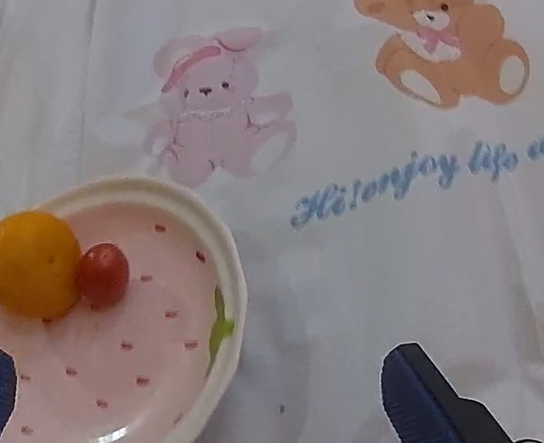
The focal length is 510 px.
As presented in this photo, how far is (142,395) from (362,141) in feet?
0.61

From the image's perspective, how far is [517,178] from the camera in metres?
0.25

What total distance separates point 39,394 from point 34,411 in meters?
0.01

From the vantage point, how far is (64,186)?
1.112ft

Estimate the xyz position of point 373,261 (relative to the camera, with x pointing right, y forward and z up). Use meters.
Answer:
(0.051, 0.249, -0.020)

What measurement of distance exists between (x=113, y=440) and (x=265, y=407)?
0.08 metres

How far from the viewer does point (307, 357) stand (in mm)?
237

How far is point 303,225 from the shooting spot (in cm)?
27.6

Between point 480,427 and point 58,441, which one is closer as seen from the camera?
point 480,427

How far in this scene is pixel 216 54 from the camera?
36.3 cm

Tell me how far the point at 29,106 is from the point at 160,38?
12.6 cm

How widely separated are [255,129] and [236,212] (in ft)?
0.19

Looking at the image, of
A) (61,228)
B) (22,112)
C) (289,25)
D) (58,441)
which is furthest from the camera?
(22,112)

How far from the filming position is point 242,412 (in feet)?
0.77

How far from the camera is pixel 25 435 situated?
0.25 metres

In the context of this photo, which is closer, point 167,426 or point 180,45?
point 167,426

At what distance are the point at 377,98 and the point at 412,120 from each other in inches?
1.14

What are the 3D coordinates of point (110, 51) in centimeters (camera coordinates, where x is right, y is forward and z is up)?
(-12.9, 38.2, 13.9)

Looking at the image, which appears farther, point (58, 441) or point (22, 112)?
point (22, 112)

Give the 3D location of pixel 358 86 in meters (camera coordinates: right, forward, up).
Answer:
(0.055, 0.305, 0.083)

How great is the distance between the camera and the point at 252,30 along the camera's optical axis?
1.198ft

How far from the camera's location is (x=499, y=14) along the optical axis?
30.4 cm

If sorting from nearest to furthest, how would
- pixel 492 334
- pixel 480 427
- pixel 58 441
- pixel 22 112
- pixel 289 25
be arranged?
pixel 480 427
pixel 492 334
pixel 58 441
pixel 289 25
pixel 22 112
